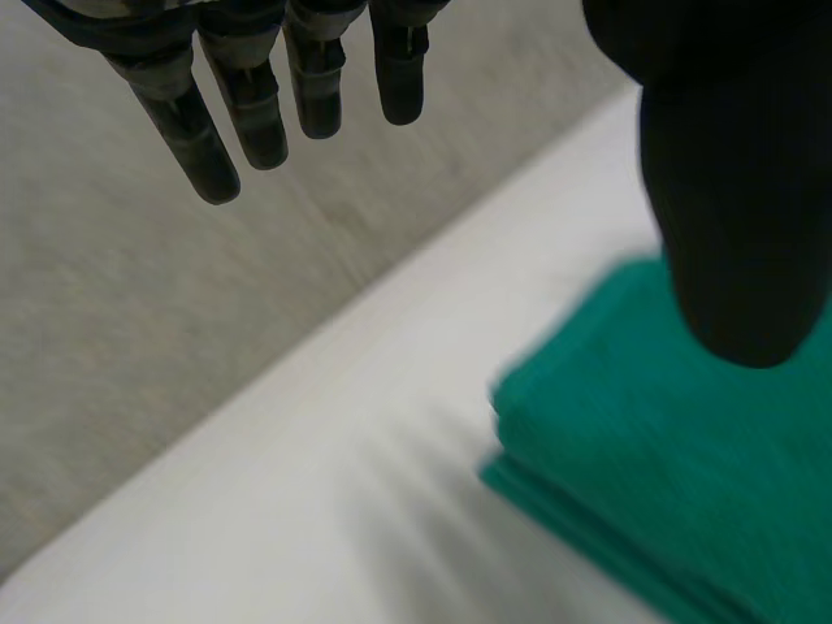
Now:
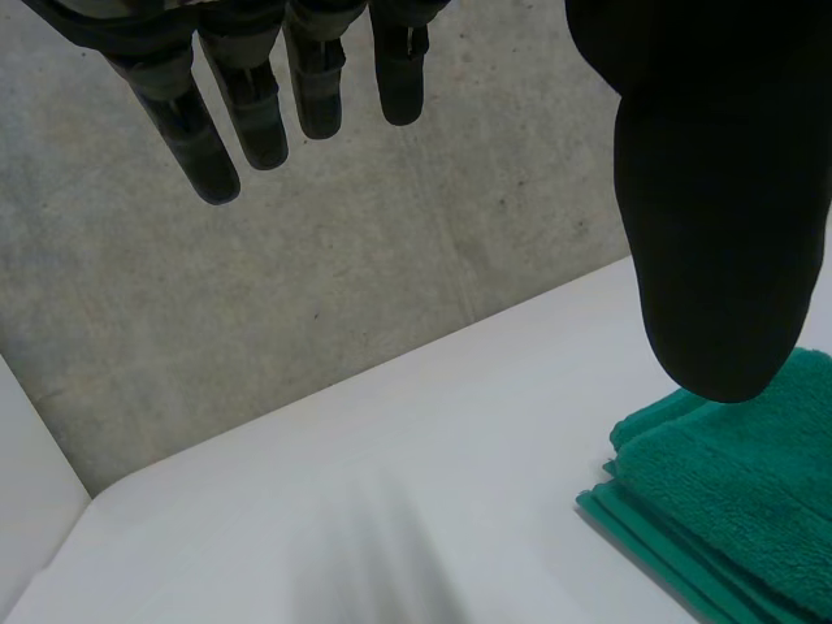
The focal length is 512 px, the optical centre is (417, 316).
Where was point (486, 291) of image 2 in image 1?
[373, 255]
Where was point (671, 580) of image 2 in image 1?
[587, 545]
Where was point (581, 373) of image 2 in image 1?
[475, 321]
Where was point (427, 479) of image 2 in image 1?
[330, 486]
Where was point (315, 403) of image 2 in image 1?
[216, 424]
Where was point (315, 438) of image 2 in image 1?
[216, 467]
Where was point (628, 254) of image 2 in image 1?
[509, 179]
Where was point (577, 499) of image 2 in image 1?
[482, 472]
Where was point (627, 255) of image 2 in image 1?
[508, 181]
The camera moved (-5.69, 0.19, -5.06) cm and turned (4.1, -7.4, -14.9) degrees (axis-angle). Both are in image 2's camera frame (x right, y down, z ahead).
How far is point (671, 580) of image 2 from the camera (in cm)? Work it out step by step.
In image 1: (587, 545)
Lens distortion: small
Corrected for the turn = (587, 545) rotated by (-4.1, 7.4, 14.9) degrees = (595, 651)
Parallax in x = 595 - 671 = -76 px
Pixels from centre = 595 - 417 = 178 px
Depth = (focal length * move right - pixels from centre * move ahead) / parallax = (512 * (-5.69) - 178 * (-5.06)) / (-76) = (-2913.28 - (-900.68)) / (-76) = -2012.6 / (-76) = 26.5 cm
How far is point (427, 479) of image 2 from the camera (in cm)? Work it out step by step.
In image 1: (330, 486)
Lens distortion: small
Corrected for the turn = (330, 486) rotated by (-4.1, 7.4, 14.9) degrees = (349, 504)
Parallax in x = 349 - 427 = -78 px
Pixels from centre = 349 - 417 = -68 px
Depth = (focal length * move right - pixels from centre * move ahead) / parallax = (512 * (-5.69) - (-68) * (-5.06)) / (-78) = (-2913.28 - 344.08) / (-78) = -3257.36 / (-78) = 41.8 cm
